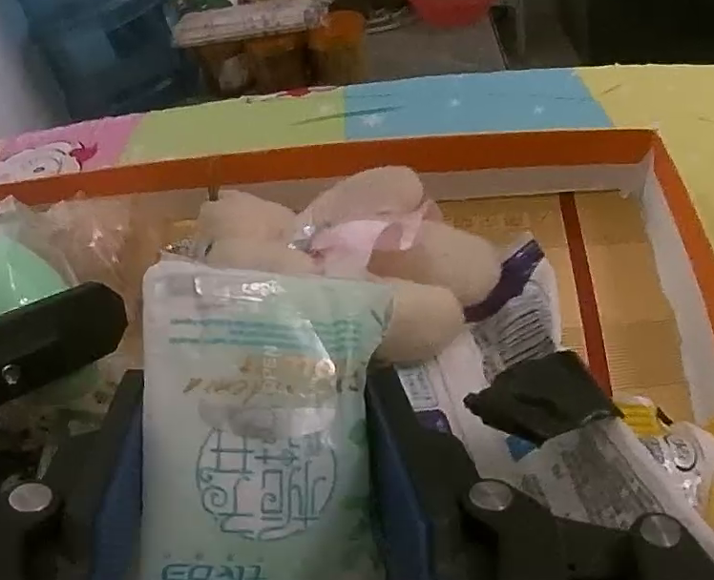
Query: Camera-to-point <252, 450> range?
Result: 98 mm
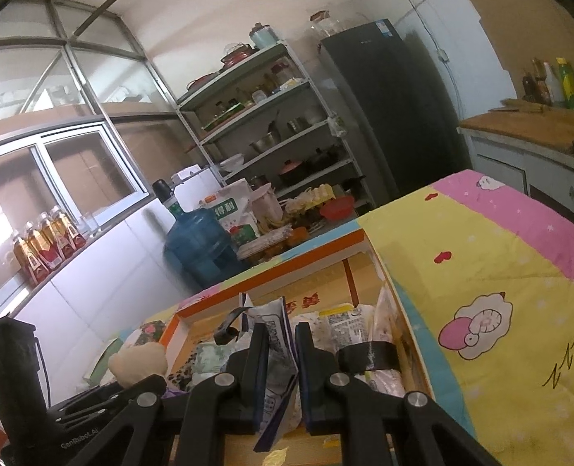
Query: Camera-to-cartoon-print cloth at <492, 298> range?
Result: 141 mm
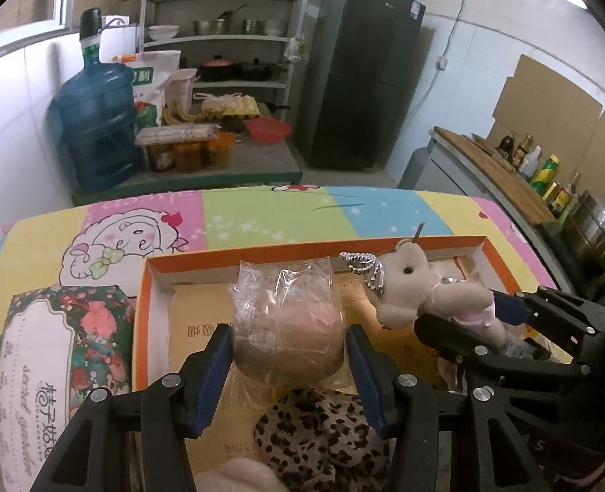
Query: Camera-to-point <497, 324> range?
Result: 108 mm
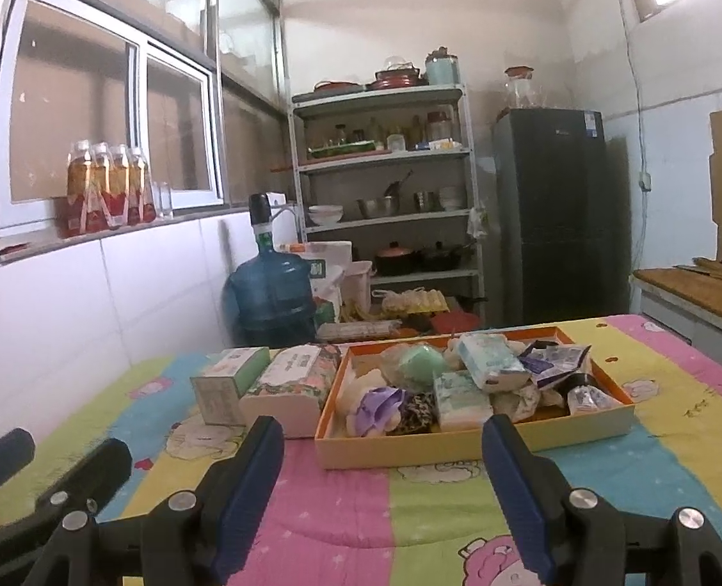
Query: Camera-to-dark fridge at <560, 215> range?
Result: 1867 mm
